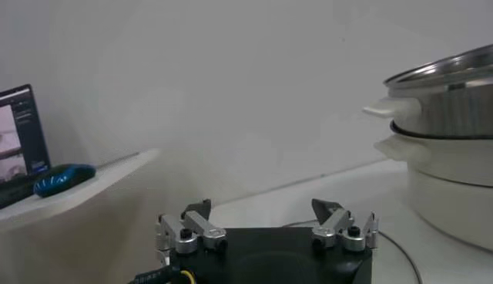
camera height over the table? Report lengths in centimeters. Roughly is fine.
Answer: 26 centimetres.
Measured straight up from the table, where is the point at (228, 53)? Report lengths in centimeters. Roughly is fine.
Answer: 38 centimetres.
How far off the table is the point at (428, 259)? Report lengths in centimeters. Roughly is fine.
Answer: 0 centimetres.
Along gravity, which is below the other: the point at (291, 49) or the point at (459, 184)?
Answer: The point at (459, 184).
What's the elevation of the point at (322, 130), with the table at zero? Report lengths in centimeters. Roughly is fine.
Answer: 12 centimetres.
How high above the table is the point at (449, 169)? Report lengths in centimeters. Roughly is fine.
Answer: 11 centimetres.
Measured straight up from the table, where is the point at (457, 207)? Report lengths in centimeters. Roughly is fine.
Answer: 6 centimetres.
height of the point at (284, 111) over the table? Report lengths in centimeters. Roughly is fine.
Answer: 20 centimetres.
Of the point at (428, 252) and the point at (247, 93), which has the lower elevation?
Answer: The point at (428, 252).
